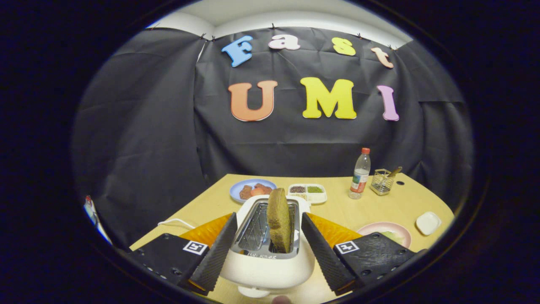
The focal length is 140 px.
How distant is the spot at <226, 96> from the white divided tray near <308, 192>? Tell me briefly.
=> I'd say 0.805 m.
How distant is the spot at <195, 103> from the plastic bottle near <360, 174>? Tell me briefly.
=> I'd say 1.006 m.
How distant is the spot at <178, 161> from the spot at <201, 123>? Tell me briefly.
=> I'd say 0.318 m.
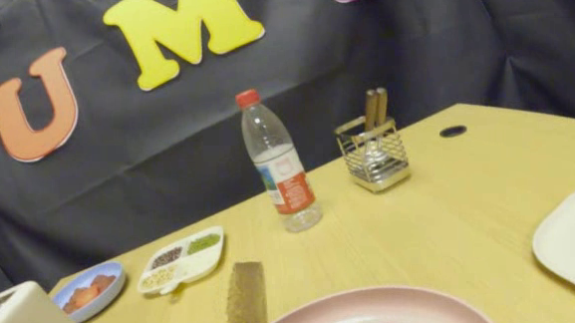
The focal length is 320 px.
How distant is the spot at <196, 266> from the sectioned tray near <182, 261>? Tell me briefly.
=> I'd say 0.047 m.
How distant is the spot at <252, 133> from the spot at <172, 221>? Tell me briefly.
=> I'd say 0.490 m.
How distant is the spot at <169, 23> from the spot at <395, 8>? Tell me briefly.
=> I'd say 0.622 m.
